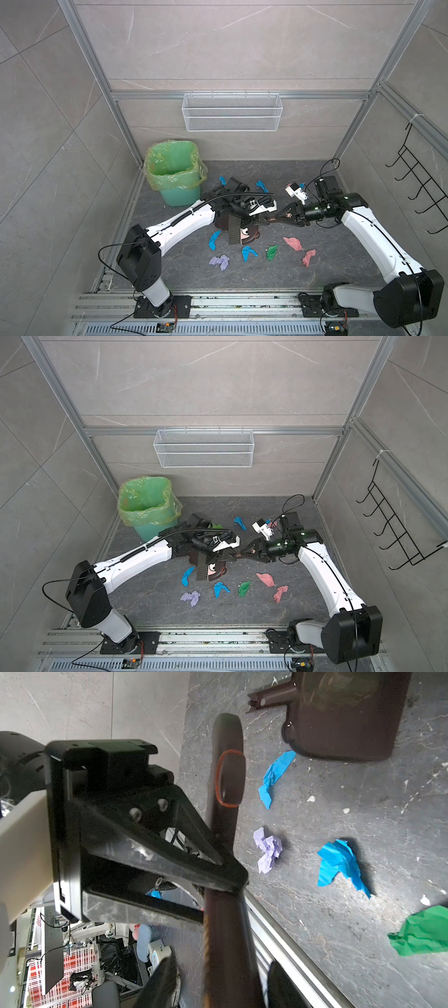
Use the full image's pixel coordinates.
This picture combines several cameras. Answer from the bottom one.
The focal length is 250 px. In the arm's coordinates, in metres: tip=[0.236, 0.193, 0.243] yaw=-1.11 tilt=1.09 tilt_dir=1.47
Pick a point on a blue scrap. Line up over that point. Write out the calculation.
Blue scrap: at (277, 777)
Where the gripper would land: (439, 893)
Offset right in the image ≈ -0.194 m
Offset up in the image ≈ 0.135 m
Image right, in the arm's axes = (cos(yaw), sin(yaw)) = (cos(-1.11), sin(-1.11)) = (0.445, -0.896)
Image up, in the arm's axes = (-sin(yaw), cos(yaw)) = (0.896, 0.445)
Move = offset right × image right + offset up × image up = -0.194 × (0.445, -0.896) + 0.135 × (0.896, 0.445) = (0.035, 0.234) m
New position = tip + move = (0.236, 0.193) + (0.035, 0.234) = (0.271, 0.427) m
Length of the move = √(0.035² + 0.234²) = 0.237 m
Lined up before moving (within 0.02 m)? 0.237 ≥ 0.02, so no
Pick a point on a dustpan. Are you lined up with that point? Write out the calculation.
Dustpan: at (352, 693)
Where the gripper would land: (439, 893)
Offset right in the image ≈ -0.071 m
Offset up in the image ≈ 0.201 m
Image right, in the arm's axes = (cos(yaw), sin(yaw)) = (cos(-1.11), sin(-1.11)) = (0.445, -0.896)
Image up, in the arm's axes = (-sin(yaw), cos(yaw)) = (0.896, 0.445)
Move = offset right × image right + offset up × image up = -0.071 × (0.445, -0.896) + 0.201 × (0.896, 0.445) = (0.149, 0.153) m
New position = tip + move = (0.236, 0.193) + (0.149, 0.153) = (0.385, 0.346) m
Length of the move = √(0.149² + 0.153²) = 0.214 m
Lined up (within 0.02 m)? 0.214 ≥ 0.02, so no
